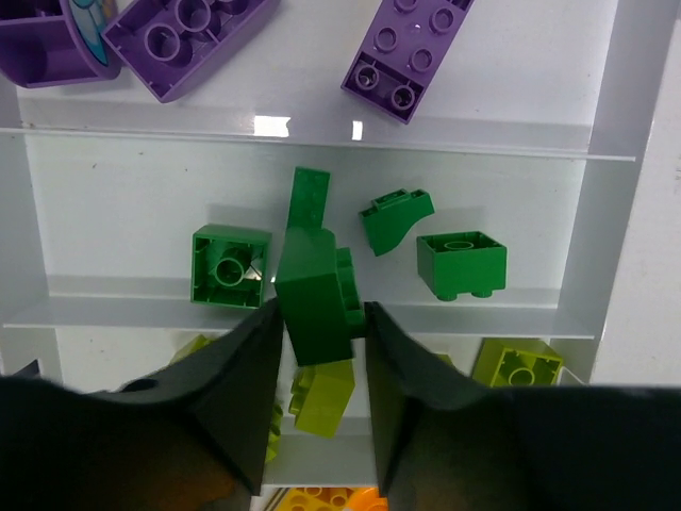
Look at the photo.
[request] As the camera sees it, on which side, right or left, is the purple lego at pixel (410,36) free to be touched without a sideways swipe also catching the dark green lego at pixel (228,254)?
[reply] right
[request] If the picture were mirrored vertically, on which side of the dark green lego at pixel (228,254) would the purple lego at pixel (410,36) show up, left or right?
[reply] right
